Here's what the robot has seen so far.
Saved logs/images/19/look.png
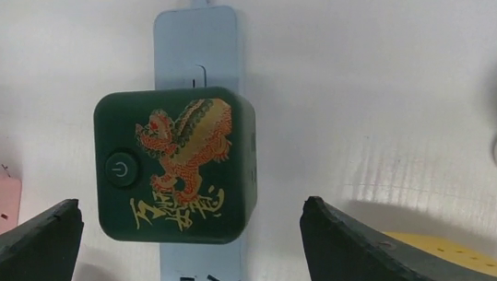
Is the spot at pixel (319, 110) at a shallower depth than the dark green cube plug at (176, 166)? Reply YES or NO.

NO.

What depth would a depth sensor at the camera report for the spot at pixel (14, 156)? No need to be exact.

9 inches.

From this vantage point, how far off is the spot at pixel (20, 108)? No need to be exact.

9 inches.

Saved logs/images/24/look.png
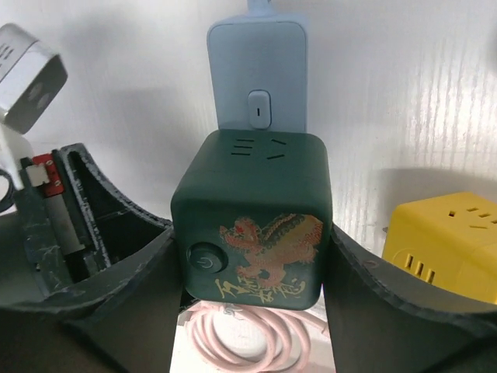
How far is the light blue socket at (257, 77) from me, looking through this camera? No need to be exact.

5 inches.

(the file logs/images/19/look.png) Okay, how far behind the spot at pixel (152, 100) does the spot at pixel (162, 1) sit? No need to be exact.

3 inches.

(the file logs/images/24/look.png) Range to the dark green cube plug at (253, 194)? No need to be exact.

4 inches.

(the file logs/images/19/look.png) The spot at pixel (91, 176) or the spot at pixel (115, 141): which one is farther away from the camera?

The spot at pixel (91, 176).

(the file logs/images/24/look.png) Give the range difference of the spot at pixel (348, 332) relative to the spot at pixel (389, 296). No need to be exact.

1 inch.

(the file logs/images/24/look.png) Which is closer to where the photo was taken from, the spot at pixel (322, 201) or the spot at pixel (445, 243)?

The spot at pixel (322, 201).

